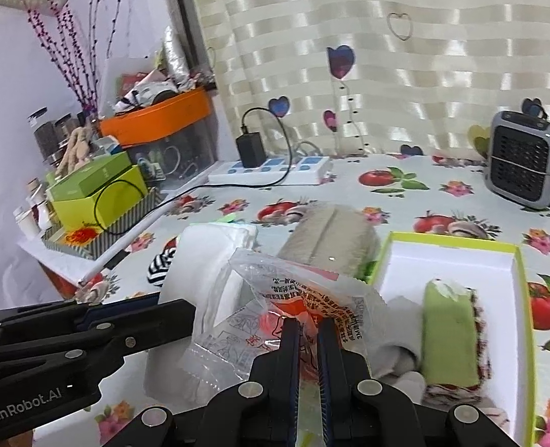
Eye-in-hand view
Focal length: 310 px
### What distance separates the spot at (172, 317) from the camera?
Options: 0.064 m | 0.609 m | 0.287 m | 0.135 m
0.135 m

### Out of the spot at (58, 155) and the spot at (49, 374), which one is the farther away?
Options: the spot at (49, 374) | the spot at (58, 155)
the spot at (58, 155)

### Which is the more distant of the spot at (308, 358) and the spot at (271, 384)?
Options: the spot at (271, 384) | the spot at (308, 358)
the spot at (308, 358)

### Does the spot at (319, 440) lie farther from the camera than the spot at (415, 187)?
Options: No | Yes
No

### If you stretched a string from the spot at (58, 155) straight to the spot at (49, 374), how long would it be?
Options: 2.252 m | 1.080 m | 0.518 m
1.080 m

